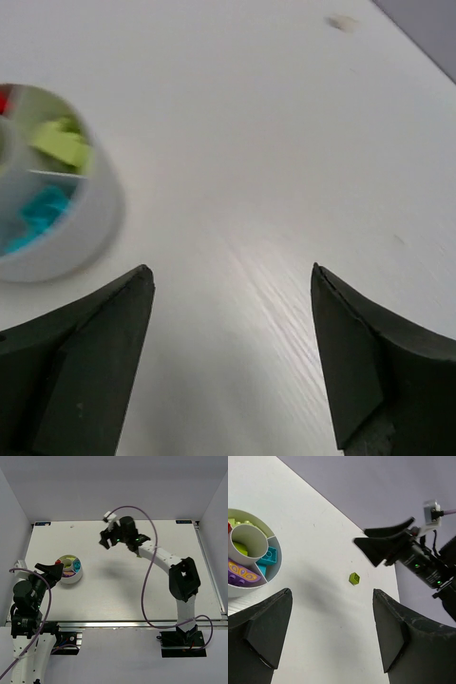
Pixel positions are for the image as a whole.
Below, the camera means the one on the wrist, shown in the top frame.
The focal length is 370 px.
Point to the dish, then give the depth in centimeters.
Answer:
(67, 251), 31.9 centimeters

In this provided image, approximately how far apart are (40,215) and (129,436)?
0.624 feet

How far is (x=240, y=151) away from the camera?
0.38m

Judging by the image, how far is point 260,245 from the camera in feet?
1.13

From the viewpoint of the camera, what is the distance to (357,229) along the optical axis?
0.34 m

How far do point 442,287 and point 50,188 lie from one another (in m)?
0.34

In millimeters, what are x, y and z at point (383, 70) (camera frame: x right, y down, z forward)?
(170, -172, 397)

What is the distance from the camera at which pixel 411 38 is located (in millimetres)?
405

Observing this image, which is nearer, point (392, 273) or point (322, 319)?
point (322, 319)

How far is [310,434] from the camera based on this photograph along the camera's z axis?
11.57 inches

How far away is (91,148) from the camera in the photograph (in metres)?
0.31

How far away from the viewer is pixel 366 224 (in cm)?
34.6

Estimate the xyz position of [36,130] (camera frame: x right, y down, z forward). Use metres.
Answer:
(-0.152, -0.077, 0.303)

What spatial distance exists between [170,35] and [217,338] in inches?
13.22

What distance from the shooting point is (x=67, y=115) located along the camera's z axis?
31.3 cm

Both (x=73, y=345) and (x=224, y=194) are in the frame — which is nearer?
(x=73, y=345)

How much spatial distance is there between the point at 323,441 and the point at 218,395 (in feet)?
0.30

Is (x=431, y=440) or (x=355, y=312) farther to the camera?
(x=355, y=312)
